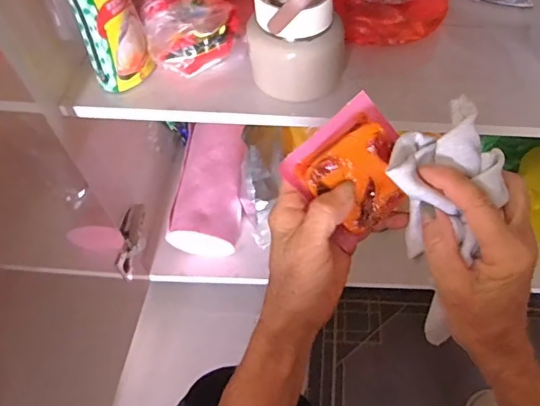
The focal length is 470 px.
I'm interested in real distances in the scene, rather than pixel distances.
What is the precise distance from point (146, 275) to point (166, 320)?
98mm

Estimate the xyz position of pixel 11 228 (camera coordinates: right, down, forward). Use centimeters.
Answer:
(-44.3, 4.0, 90.9)

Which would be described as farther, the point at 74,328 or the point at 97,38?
the point at 74,328

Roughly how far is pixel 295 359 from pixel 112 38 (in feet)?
1.331

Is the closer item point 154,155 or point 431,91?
point 431,91

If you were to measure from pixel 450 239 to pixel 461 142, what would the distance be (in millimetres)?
62

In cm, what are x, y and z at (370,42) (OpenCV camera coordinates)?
(13.5, -21.6, 59.6)

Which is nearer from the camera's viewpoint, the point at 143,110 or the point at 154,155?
the point at 143,110

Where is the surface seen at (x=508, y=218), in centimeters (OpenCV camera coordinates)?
(15.5, 1.0, 28.3)

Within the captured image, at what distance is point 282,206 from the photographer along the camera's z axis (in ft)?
1.040

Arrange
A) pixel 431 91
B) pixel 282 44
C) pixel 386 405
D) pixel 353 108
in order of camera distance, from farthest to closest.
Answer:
1. pixel 386 405
2. pixel 431 91
3. pixel 282 44
4. pixel 353 108

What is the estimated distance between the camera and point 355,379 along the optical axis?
0.804 m

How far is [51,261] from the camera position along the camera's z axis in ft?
3.030

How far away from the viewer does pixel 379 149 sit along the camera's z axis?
0.303m

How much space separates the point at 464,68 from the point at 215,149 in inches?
17.80

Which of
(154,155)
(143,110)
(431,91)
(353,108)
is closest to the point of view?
(353,108)

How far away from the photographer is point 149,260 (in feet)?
2.749

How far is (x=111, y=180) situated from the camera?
0.809 metres

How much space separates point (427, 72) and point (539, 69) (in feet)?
0.506

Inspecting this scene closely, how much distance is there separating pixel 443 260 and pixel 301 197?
0.103 metres

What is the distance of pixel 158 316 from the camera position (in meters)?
0.866

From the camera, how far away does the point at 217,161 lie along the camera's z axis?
85.0cm

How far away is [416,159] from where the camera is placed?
0.296 m
